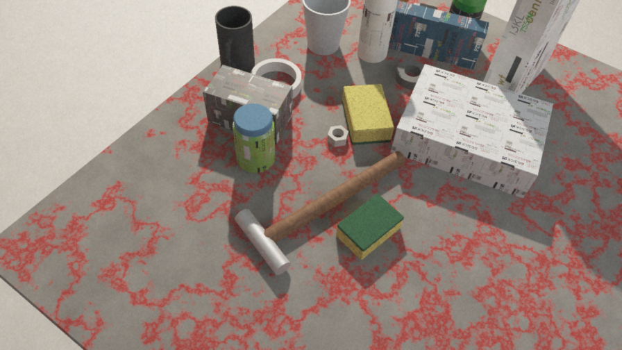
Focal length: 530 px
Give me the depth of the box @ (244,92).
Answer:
Depth: 35 inches.
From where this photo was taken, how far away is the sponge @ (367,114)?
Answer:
36 inches or so.
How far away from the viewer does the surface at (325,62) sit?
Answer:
It's about 41 inches away.
